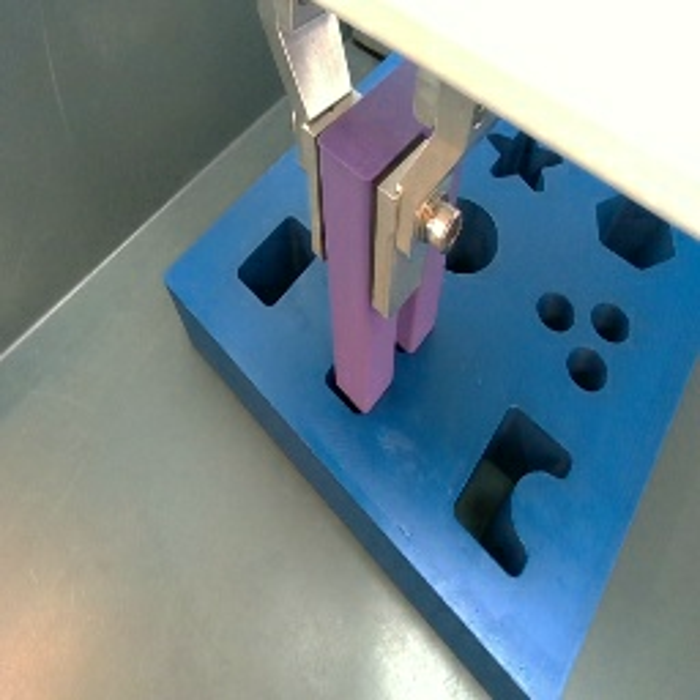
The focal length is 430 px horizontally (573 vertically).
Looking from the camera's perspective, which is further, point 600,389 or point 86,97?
point 86,97

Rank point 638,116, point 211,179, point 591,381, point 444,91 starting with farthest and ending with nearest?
point 211,179, point 591,381, point 444,91, point 638,116

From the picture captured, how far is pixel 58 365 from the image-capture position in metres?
0.270

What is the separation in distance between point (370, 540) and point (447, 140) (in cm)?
14.1

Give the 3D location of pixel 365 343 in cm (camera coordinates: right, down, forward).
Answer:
(0.9, -0.2, 16.4)

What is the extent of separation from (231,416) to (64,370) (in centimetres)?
11.3

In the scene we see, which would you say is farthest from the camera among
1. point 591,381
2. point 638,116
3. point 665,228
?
point 665,228

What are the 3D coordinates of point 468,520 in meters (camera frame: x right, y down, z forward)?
(0.066, 0.067, 0.222)

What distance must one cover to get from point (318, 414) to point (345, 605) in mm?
75

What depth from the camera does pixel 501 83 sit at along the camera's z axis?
0.069 metres

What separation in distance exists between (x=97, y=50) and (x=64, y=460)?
0.181 m

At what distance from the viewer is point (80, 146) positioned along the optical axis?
263mm

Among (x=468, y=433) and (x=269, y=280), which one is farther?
(x=269, y=280)

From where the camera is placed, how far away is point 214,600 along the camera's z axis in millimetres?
211

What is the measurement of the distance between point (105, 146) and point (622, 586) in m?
0.354

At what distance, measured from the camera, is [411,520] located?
0.575ft

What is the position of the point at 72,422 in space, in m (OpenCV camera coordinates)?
(-0.161, 0.033, 0.253)

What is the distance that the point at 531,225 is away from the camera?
237 millimetres

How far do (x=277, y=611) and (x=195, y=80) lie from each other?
0.270 m

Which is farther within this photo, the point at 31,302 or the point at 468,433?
the point at 31,302

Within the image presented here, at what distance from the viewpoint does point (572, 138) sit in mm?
66

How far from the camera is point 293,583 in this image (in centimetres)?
21.3

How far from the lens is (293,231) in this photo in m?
0.249
